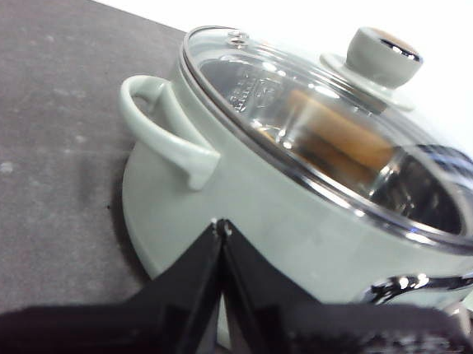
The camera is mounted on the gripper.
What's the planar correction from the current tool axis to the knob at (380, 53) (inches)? Aligning the claw with the knob at (380, 53) in the gripper's frame takes 4 in right and 2 in up.
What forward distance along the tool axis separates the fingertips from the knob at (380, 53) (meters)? The axial distance from the jaws to the knob at (380, 53) is 0.12 m.
